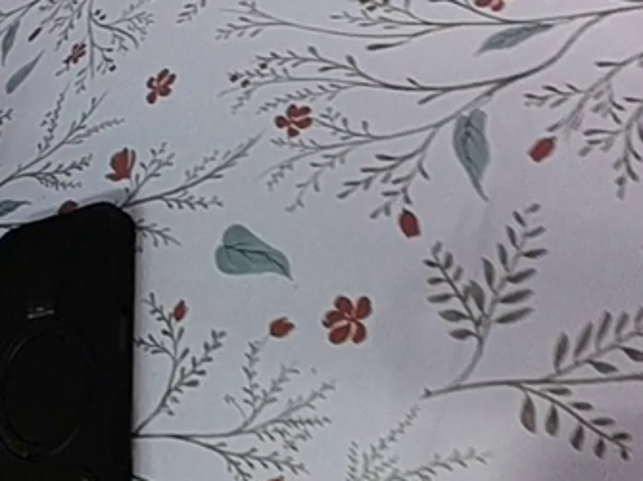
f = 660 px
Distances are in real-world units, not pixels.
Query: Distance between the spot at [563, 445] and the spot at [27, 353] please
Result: That's roughly 198 mm.
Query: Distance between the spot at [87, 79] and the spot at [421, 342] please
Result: That's roughly 211 mm.
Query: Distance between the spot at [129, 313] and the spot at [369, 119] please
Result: That's roughly 114 mm.
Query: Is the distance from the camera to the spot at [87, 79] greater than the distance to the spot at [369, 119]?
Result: yes
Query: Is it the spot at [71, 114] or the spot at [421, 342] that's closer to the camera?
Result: The spot at [421, 342].
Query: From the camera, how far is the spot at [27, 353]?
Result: Around 239 mm.
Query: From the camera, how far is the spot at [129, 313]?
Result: Its depth is about 238 mm.
